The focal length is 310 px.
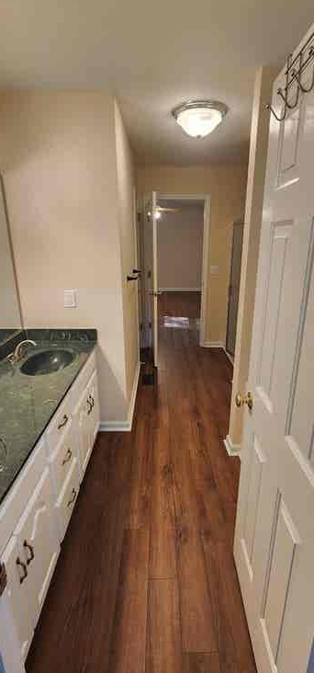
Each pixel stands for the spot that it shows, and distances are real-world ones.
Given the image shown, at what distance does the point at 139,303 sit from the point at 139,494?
7.77 ft

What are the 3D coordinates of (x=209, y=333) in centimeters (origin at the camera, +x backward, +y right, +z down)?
(-438, 76, -5)

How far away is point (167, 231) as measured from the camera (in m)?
7.70

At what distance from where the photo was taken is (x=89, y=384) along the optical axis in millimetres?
2132

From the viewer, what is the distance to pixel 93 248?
82.3 inches

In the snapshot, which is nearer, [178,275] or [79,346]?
[79,346]

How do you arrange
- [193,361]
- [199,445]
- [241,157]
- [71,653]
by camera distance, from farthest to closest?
[193,361] → [241,157] → [199,445] → [71,653]

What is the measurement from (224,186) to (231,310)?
4.99ft

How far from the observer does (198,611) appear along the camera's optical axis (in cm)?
137

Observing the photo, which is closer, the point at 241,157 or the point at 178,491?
the point at 178,491

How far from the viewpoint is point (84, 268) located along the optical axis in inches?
83.9

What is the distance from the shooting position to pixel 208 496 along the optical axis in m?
1.96

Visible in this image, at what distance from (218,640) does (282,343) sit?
4.20 ft

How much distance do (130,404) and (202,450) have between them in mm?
752

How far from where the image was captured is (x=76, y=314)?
2.25 metres

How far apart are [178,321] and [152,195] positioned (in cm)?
327

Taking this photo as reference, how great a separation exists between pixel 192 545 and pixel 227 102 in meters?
2.64

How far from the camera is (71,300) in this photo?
2204 mm

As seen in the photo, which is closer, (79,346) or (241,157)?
(79,346)

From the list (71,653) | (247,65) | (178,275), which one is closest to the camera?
(71,653)

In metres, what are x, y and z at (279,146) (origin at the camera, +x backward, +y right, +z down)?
(-0.95, 0.39, -0.60)

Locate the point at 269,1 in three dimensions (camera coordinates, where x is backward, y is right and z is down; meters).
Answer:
(-1.11, 0.42, -1.24)

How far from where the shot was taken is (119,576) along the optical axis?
1.51 meters
